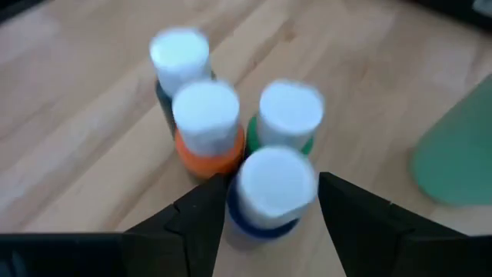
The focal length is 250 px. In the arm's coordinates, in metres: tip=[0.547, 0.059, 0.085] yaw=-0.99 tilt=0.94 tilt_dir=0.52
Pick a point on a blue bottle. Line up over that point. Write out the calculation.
Blue bottle: at (264, 191)
Spot straight below the gripper: (271, 182)
Error right in the picture ≈ -0.006 m
Error up in the picture ≈ -0.011 m
Picture right, in the arm's axes = (cos(yaw), sin(yaw)) = (cos(-0.99), sin(-0.99)) = (0.549, -0.836)
Picture up, in the arm's axes = (-sin(yaw), cos(yaw)) = (0.836, 0.549)
Move = error right × picture right + error up × picture up = -0.006 × (0.549, -0.836) + (-0.011) × (0.836, 0.549) = (-0.012, -0.001) m
Goal = tip + move = (0.547, 0.059) + (-0.012, -0.001) = (0.535, 0.058) m
Distance to move = √((-0.012)² + (-0.001)²) = 0.012 m
Lined up before the move (within 0.02 m)? 0.012 < 0.02, so yes
